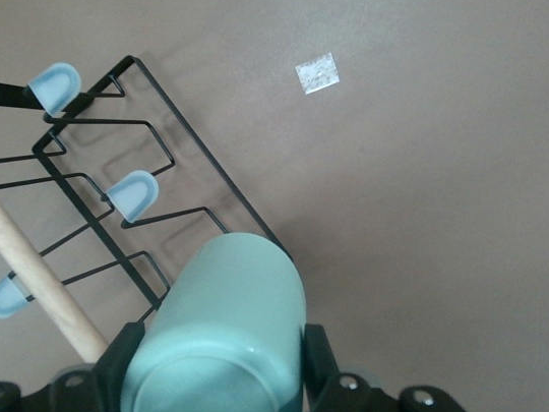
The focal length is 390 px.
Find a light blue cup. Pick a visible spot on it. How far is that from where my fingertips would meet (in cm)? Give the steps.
Where the fingertips would meet: pixel (226, 342), depth ≈ 16.4 cm
Light blue cup: pixel (215, 375), depth ≈ 11.6 cm
Ahead = object depth - fingertip depth = 11.6 - 16.4 = -4.8 cm
Right of the fingertips ≈ 0.0 cm
Down from the fingertips ≈ -0.7 cm
Straight-line distance = √(ahead² + right² + down²) = √((-4.8)² + 0.0² + (-0.7)²) = 4.9 cm
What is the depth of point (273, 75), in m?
0.323
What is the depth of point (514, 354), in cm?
32.8
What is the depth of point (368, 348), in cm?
34.8
